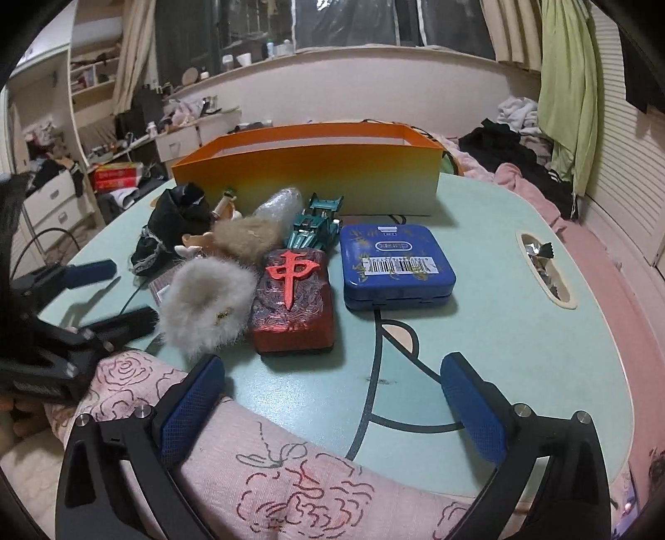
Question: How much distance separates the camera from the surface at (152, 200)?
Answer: 314 mm.

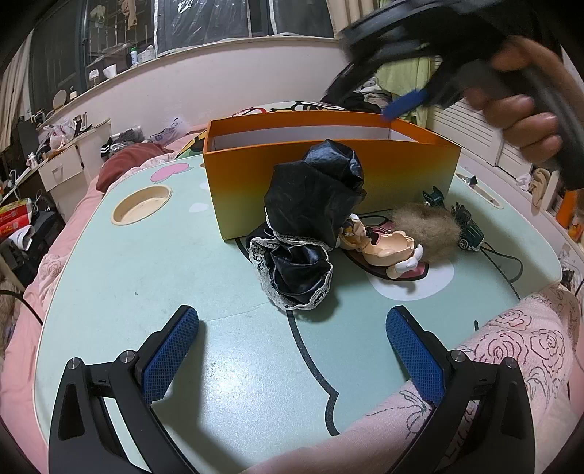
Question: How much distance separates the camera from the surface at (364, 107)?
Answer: 1028 mm.

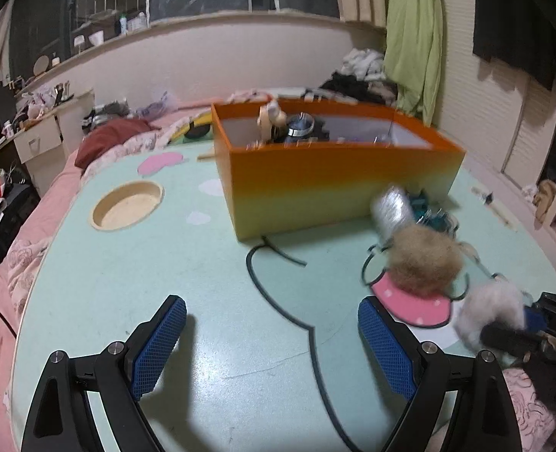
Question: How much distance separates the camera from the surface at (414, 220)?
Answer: 156 mm.

